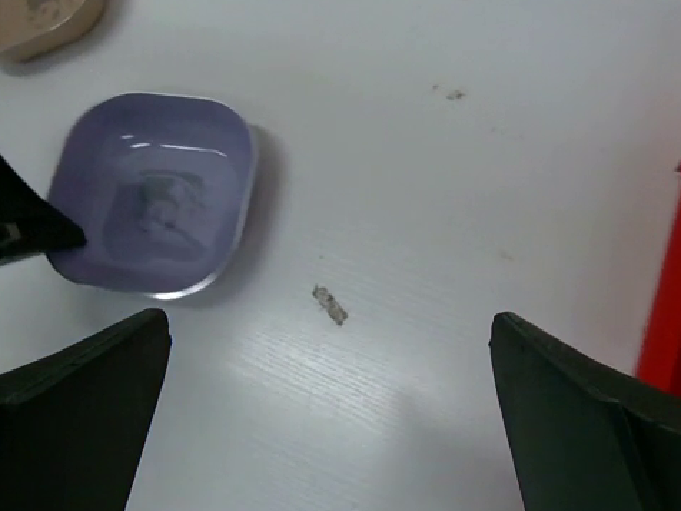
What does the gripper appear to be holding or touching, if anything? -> The edge of the purple dish
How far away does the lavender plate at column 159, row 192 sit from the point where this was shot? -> 0.414 m
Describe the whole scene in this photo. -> A whitish tabletop with a few scuffed or worn marks is seen from above, with a shiny purple dish with rounded corners at the left. Part of a tan object shows in the top left corner, and something bright red runs along the right edge. Dark gripper parts reach in from the left and the lower corners.
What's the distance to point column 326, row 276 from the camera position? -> 0.371 m
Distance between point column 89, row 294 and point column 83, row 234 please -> 0.045 m
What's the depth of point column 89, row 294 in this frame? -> 0.414 m
